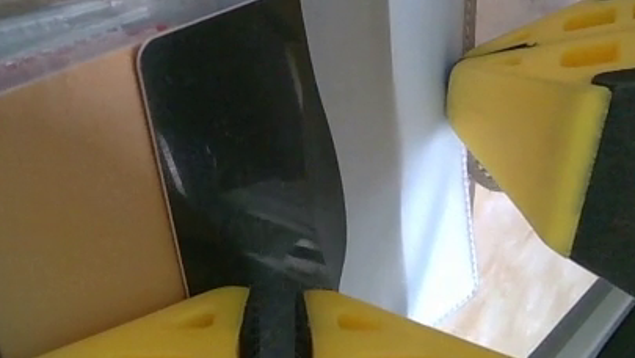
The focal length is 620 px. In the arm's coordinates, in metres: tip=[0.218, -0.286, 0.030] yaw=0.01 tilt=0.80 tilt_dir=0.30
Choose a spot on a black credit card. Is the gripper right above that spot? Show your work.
Black credit card: at (243, 151)
Where the gripper would land: (229, 289)
Gap right in the picture ≈ 0.003 m
Gap up in the picture ≈ 0.023 m
Picture right, in the arm's axes = (cos(yaw), sin(yaw)) = (cos(0.01), sin(0.01)) = (1.000, 0.010)
Picture up, in the arm's axes = (-sin(yaw), cos(yaw)) = (-0.010, 1.000)
Move = gap right × picture right + gap up × picture up = 0.003 × (1.000, 0.010) + 0.023 × (-0.010, 1.000) = (0.003, 0.023) m
Target = tip + move = (0.218, -0.286) + (0.003, 0.023) = (0.221, -0.263) m
Distance to move = √(0.003² + 0.023²) = 0.023 m
Lined up (within 0.02 m)? 0.023 ≥ 0.02, so no
